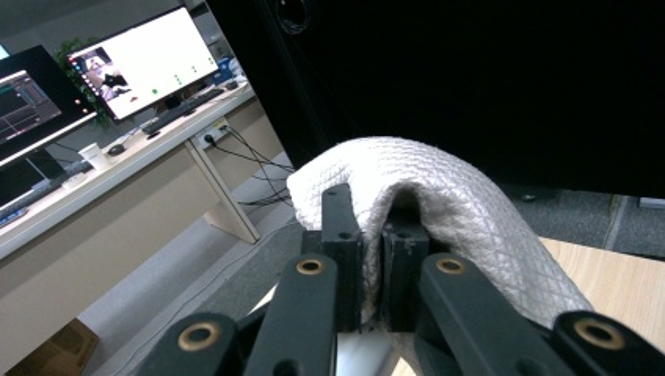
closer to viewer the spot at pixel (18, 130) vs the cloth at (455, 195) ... the cloth at (455, 195)
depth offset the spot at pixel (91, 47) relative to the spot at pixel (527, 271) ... 1.5 m
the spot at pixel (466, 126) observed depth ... 1.2 m
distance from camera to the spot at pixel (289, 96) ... 1.5 m
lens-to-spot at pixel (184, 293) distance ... 1.8 m
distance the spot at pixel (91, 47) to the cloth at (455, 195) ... 2.0 m
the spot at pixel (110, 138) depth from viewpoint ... 1.8 m
